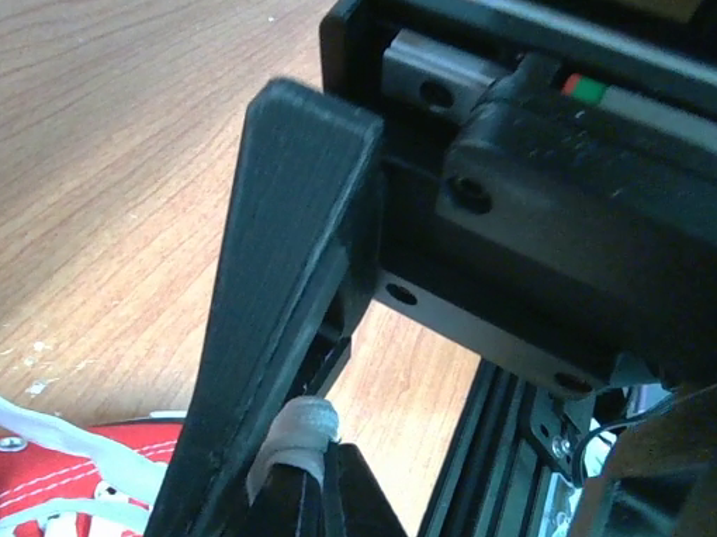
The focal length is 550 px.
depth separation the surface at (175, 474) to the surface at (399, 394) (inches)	9.4
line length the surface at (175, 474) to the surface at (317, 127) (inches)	2.1
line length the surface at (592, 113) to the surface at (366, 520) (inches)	2.4
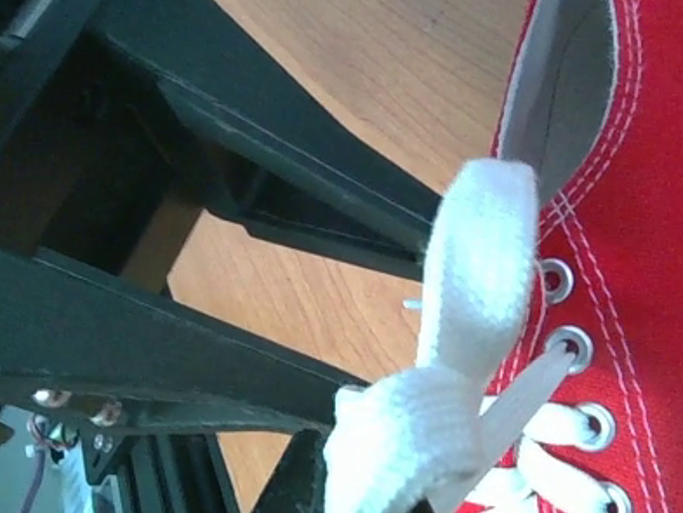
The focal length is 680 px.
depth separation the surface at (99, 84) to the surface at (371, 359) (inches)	6.0
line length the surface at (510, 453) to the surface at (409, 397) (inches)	3.5
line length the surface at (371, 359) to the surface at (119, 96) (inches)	6.7
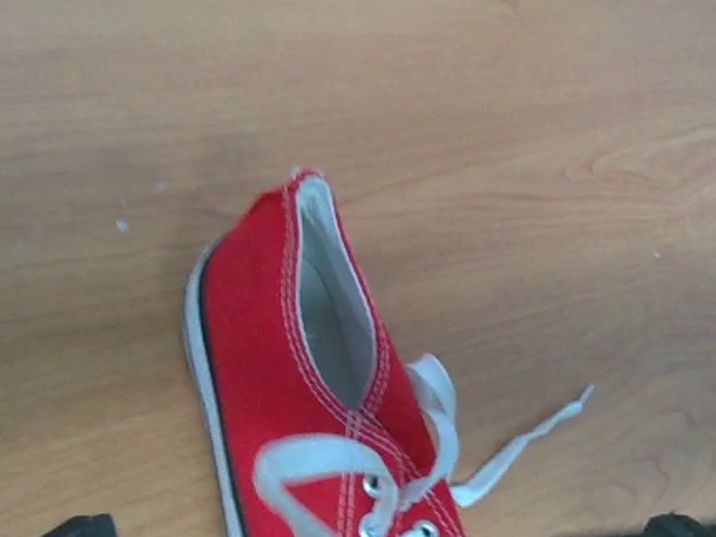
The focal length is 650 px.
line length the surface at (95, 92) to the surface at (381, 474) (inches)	7.8
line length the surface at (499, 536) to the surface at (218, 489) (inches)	5.1
